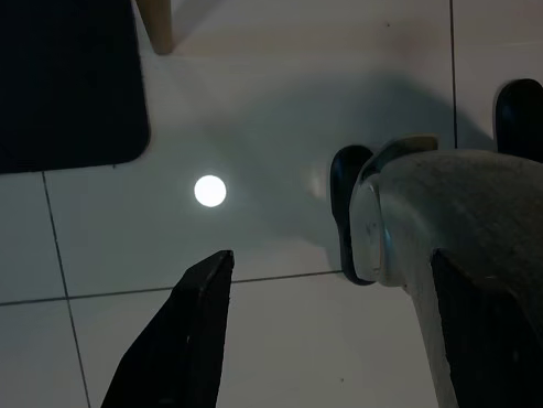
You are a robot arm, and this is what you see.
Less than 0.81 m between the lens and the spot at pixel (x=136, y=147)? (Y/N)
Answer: Y.
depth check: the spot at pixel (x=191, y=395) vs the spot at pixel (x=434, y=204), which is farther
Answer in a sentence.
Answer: Between the spot at pixel (x=434, y=204) and the spot at pixel (x=191, y=395), the one that lies farther from the camera is the spot at pixel (x=434, y=204).
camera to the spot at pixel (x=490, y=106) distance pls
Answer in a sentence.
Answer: The spot at pixel (x=490, y=106) lies at roughly 0.578 m from the camera.
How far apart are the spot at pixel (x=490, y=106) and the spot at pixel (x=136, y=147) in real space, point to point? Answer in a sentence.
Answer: As the crow flies, the spot at pixel (x=490, y=106) to the spot at pixel (x=136, y=147) is 0.480 m.
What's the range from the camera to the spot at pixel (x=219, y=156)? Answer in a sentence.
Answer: Judging by eye, the spot at pixel (x=219, y=156) is 0.589 m from the camera.
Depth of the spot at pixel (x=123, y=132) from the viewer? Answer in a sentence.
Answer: The spot at pixel (x=123, y=132) has a depth from the camera of 0.579 m.
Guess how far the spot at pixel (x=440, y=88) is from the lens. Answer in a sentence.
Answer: The distance between the camera and the spot at pixel (x=440, y=88) comes out to 0.575 m.
